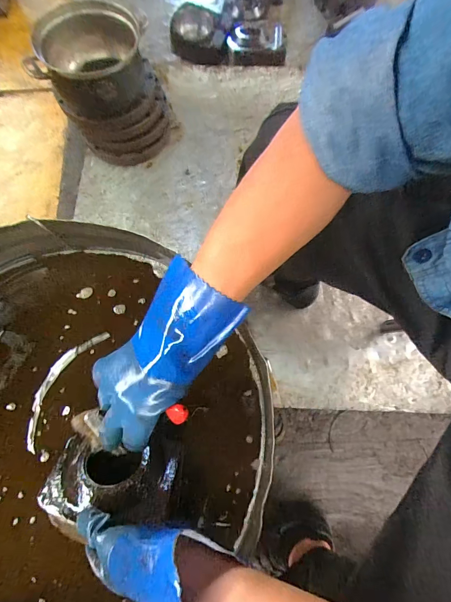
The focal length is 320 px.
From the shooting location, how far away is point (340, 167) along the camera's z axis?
0.243 metres

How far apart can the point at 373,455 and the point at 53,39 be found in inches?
52.86

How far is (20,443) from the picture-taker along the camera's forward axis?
18.42 inches

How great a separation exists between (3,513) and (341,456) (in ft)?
2.089

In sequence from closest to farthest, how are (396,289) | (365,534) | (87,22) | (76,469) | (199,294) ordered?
(199,294) → (76,469) → (396,289) → (365,534) → (87,22)

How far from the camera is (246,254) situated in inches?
11.63

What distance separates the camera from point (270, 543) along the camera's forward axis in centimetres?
61.0

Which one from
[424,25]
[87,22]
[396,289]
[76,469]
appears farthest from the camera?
[87,22]

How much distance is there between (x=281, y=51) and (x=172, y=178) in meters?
0.679

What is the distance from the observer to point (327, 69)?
0.223m

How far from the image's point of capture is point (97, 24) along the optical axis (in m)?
0.836

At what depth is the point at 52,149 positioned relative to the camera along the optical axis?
1.045 m

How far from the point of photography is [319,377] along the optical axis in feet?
2.547

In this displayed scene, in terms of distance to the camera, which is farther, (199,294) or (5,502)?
(5,502)

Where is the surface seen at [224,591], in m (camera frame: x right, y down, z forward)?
(-0.001, 0.234, 0.263)

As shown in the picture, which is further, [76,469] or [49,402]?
[49,402]

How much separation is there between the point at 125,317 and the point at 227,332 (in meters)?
0.245

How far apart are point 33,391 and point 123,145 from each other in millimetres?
723

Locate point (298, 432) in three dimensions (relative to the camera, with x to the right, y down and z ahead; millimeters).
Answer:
(166, 301, 743)

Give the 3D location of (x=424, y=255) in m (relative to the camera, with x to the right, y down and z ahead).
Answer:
(0.219, -0.050, 0.357)

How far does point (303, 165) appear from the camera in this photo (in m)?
0.251

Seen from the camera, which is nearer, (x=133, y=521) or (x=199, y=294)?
(x=199, y=294)

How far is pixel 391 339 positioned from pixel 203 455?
561 millimetres
